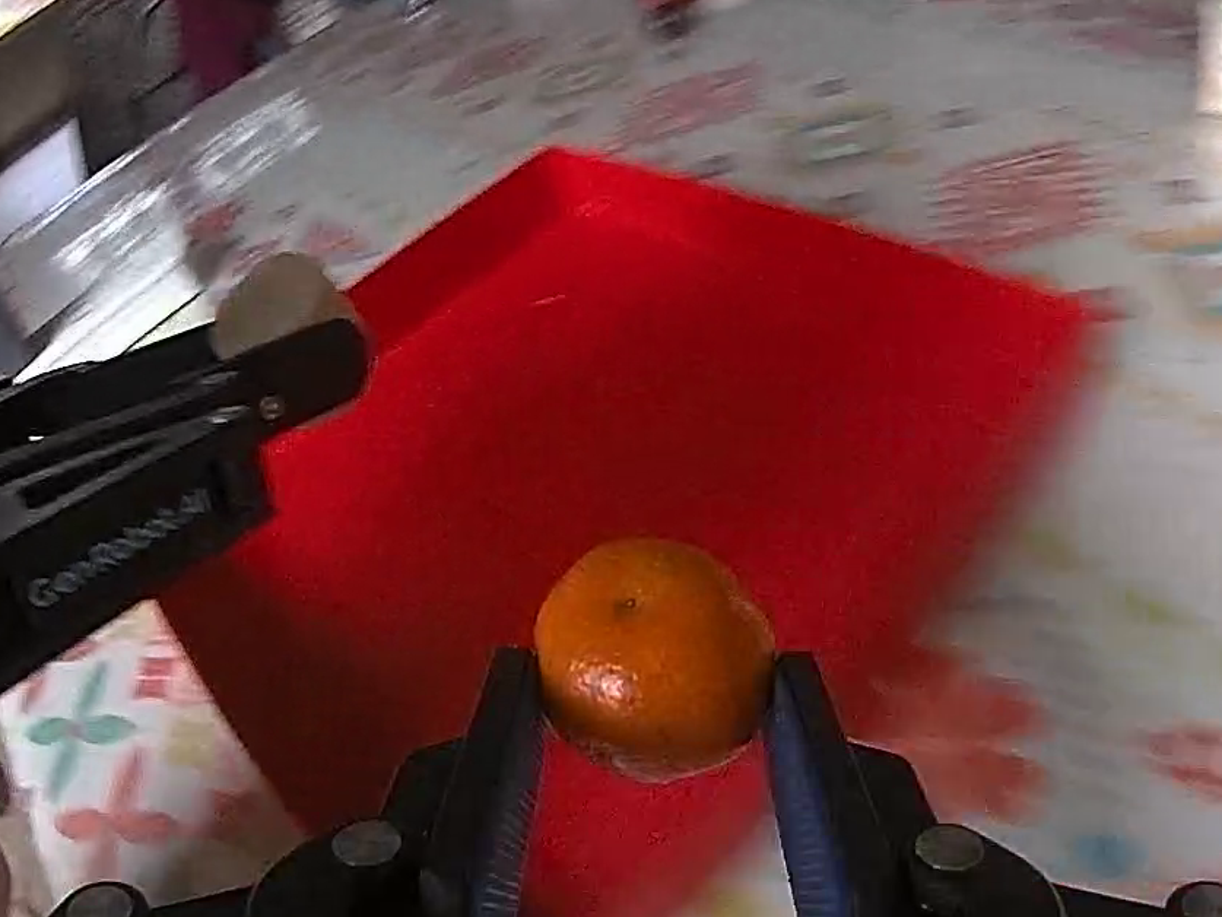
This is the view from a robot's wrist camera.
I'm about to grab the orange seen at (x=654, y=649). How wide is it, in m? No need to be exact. Close to 0.03 meters.
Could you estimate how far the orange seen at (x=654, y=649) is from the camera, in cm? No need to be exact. 11 centimeters from the camera.
